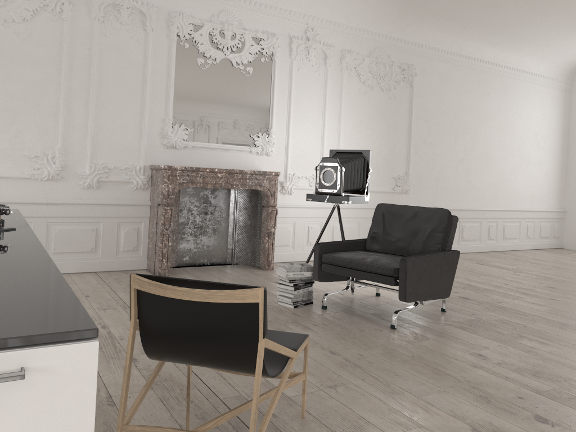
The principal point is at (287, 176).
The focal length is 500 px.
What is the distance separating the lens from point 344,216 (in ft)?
24.2

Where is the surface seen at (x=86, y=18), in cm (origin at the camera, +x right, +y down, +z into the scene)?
(-222, -175, 550)

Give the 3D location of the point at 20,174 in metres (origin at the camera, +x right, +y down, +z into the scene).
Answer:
(-2.79, -0.02, 5.19)

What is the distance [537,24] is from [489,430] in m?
7.26

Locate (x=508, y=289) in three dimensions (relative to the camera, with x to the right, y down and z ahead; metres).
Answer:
(2.58, 1.33, 5.82)

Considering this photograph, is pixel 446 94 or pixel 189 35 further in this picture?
pixel 446 94

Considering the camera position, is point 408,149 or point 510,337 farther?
point 408,149

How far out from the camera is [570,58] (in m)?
9.78

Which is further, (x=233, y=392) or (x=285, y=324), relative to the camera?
(x=285, y=324)

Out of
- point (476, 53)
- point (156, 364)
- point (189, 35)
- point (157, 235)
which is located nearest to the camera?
point (156, 364)

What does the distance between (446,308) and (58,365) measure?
4460 mm

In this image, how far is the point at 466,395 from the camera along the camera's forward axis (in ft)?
9.17

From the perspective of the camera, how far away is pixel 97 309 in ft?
13.6

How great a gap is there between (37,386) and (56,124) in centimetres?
507

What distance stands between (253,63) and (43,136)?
2730 millimetres

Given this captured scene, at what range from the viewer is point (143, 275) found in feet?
6.30

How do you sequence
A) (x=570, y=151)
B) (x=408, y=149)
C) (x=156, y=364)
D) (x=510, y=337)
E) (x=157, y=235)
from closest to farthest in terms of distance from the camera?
(x=156, y=364) → (x=510, y=337) → (x=157, y=235) → (x=408, y=149) → (x=570, y=151)

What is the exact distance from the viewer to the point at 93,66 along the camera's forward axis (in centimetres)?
552

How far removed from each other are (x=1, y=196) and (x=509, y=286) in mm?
5787

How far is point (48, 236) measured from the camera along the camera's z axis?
5.35 metres

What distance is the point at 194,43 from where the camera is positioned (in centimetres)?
614

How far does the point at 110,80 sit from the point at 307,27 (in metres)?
2.83

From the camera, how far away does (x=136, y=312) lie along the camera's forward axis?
1948 millimetres
